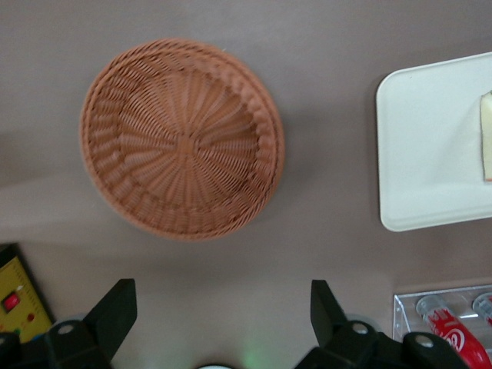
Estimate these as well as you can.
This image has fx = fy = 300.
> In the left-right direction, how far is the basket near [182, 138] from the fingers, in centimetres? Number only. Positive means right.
-8.8
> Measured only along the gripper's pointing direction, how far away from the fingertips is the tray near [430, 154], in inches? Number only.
12.8
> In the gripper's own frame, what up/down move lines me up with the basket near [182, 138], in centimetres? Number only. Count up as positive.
7.8
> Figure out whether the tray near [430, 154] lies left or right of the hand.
right
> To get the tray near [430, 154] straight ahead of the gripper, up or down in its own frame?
up
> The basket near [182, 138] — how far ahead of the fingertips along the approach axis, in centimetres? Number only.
32.0
